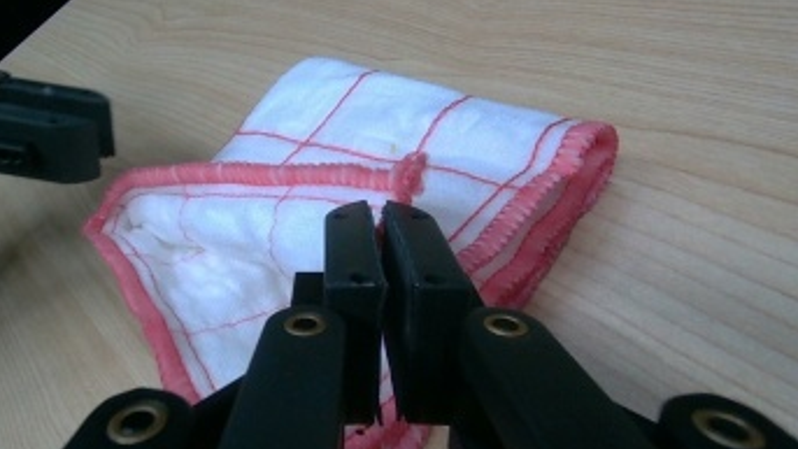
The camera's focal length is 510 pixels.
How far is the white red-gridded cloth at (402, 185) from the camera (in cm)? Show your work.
Real span ≈ 18.1 cm
Endpoints: (114, 269), (610, 125)
Apparent span = √((610 - 114)² + (269 - 125)²) = 516 px
Distance from the camera = focal length × real span / apparent span = 510 × 18.1 / 516 = 17.9 cm
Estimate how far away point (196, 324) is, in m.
0.179
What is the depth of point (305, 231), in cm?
16.6
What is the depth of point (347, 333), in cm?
7.1
